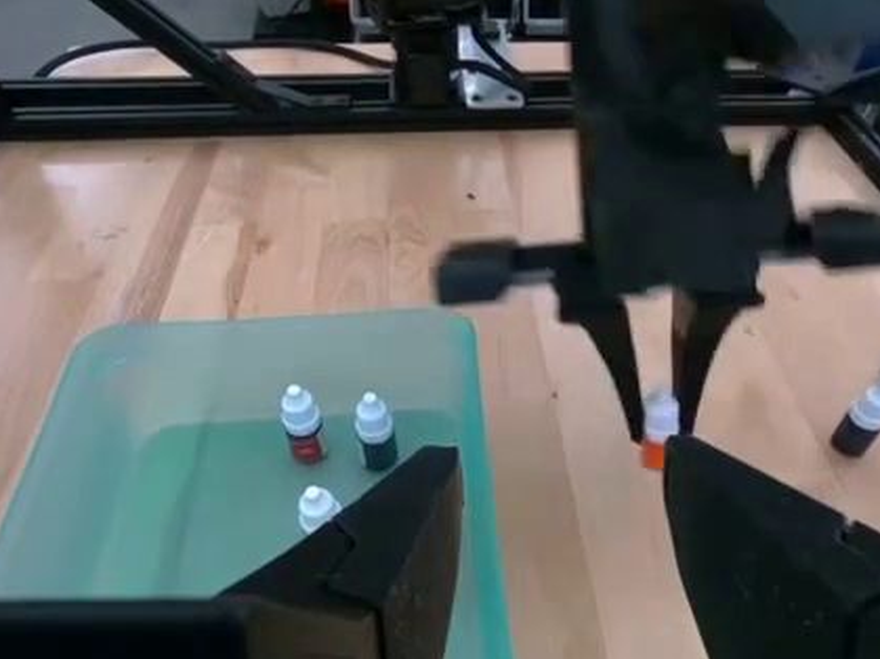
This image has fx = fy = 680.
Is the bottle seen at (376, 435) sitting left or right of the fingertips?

Looks like left.

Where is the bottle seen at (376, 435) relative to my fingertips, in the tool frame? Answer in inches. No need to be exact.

You'd move 3 inches left, 4 inches down and 8 inches forward.

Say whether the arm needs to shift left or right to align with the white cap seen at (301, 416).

Should be left.

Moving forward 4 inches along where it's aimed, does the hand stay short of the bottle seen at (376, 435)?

Yes

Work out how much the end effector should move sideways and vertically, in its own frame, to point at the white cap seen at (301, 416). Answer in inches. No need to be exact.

Go 4 inches left and 4 inches down.

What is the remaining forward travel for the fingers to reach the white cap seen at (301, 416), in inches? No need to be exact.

8 inches forward.

